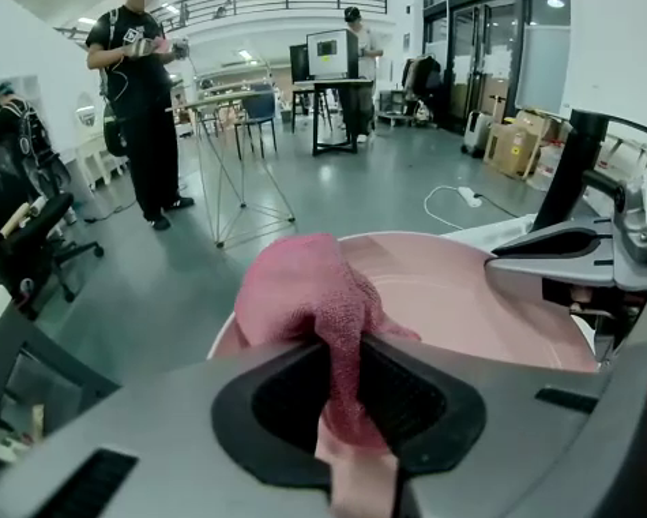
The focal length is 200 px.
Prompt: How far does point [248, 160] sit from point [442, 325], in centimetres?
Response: about 244.1 cm

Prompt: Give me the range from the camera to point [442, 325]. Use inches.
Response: about 5.9 in

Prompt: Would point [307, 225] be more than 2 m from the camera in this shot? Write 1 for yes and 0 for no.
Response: 0

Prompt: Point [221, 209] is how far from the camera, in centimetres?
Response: about 132.9 cm

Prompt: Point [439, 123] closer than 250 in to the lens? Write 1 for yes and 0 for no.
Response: 1

